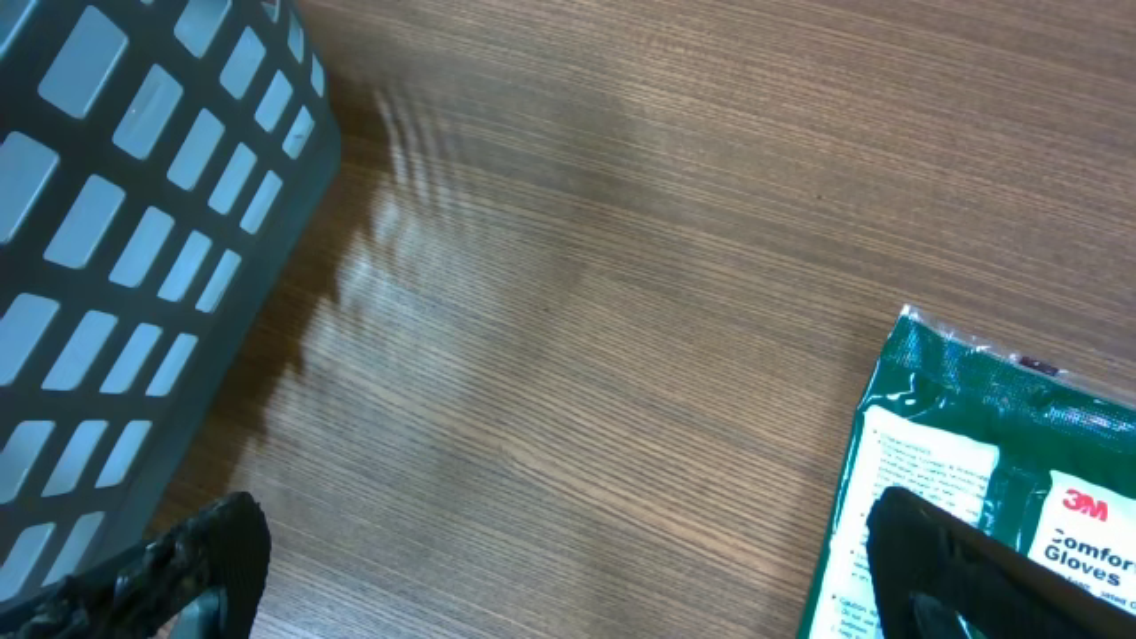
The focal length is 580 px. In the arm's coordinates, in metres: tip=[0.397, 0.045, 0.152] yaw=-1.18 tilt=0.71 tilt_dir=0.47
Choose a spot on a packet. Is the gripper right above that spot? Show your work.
Packet: pixel (984, 432)
Going straight down, the gripper lands at: (592, 490)
Offset right in the image ~ 0.162 m
Offset up in the image ~ 0.025 m
Image right, in the arm's axes = (cos(yaw), sin(yaw)) = (cos(-1.18), sin(-1.18)) = (0.381, -0.925)
Image up, in the arm's axes = (-sin(yaw), cos(yaw)) = (0.925, 0.381)
Move = offset right * image right + offset up * image up = 0.162 * (0.381, -0.925) + 0.025 * (0.925, 0.381) = (0.085, -0.140) m
Goal = tip + move = (0.397, 0.045) + (0.085, -0.140) = (0.482, -0.095) m
Length of the move = sqrt(0.085**2 + (-0.140)**2) = 0.164 m
Lined up (within 0.02 m)? 0.164 >= 0.02, so no
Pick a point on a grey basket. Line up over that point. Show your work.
Grey basket: pixel (171, 134)
Going straight down, the gripper lands at: (592, 490)
Offset right in the image ~ -0.130 m
Offset up in the image ~ 0.110 m
Image right, in the arm's axes = (cos(yaw), sin(yaw)) = (cos(-1.18), sin(-1.18)) = (0.381, -0.925)
Image up, in the arm's axes = (-sin(yaw), cos(yaw)) = (0.925, 0.381)
Move = offset right * image right + offset up * image up = -0.130 * (0.381, -0.925) + 0.110 * (0.925, 0.381) = (0.052, 0.162) m
Goal = tip + move = (0.397, 0.045) + (0.052, 0.162) = (0.449, 0.207) m
Length of the move = sqrt(0.052**2 + 0.162**2) = 0.170 m
Lined up already (within 0.02 m)? 0.170 >= 0.02, so no
